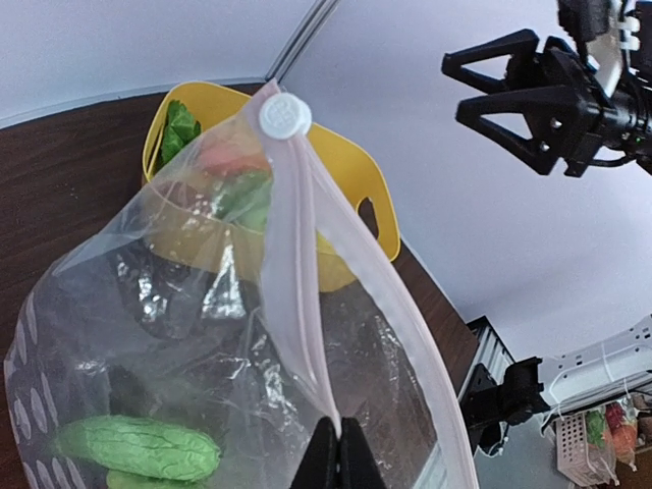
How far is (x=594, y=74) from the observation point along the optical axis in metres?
0.164

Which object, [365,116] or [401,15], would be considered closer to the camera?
[401,15]

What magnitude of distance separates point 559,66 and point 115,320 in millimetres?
393

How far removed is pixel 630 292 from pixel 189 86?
2.595ft

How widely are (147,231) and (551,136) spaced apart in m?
0.340

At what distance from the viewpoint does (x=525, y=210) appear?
547 millimetres

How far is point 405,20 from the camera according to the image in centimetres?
51.5

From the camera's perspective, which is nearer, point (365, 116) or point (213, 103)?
point (213, 103)

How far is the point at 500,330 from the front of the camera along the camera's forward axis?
662 mm

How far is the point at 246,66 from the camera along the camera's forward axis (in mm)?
608

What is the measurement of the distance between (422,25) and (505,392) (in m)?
0.630

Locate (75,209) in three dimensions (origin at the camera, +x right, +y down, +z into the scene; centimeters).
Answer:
(-29.2, -5.1, 30.9)

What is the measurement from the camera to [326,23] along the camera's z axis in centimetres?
58.8

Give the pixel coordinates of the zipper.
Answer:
[295,275]

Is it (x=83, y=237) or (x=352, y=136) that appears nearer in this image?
(x=83, y=237)

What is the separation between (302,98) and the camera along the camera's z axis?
0.688 metres

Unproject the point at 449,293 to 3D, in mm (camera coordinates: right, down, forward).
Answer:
(243, 82, 692)

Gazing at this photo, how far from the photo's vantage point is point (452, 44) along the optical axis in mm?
494
